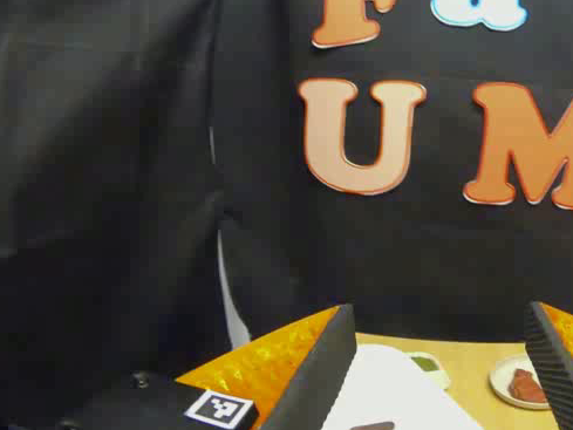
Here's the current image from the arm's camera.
From the camera's viewpoint, is the spot at [149, 52] closer in than the spot at [325, 287]?
Answer: yes
What's the camera depth reading for the spot at [464, 68]? Give it in centimetres.
Answer: 71.7
Find the depth of the spot at [266, 149]. Give it in centimetres.
Answer: 101.9
depth from camera for the spot at [410, 93]
Give it in centimetres.
Answer: 78.6
Which of these is closer to the viewer: the spot at [220, 347] or the spot at [177, 164]?
Answer: spot at [177, 164]
Judging from the image, how far is the spot at [410, 93] from the spot at [266, 149]? Give it in centimetres.
Answer: 42.6
